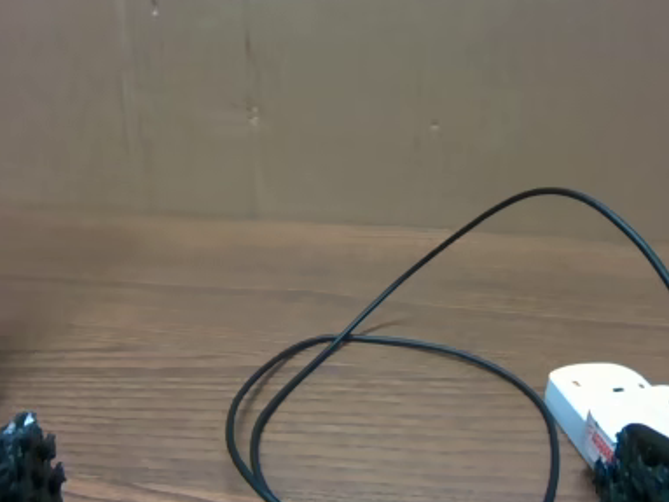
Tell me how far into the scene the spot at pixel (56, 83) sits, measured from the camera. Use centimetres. Roughly 62.1 centimeters.
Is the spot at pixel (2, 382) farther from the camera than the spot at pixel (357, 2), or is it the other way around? The spot at pixel (357, 2).
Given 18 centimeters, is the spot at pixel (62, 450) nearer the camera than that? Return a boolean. False
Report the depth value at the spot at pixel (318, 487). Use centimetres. Roughly 31.4 centimeters.
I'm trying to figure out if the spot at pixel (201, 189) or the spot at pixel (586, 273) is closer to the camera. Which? The spot at pixel (586, 273).
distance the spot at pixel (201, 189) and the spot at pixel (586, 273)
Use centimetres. Roughly 41.6 centimeters.
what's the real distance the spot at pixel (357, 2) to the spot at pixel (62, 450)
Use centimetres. Roughly 45.3 centimeters.
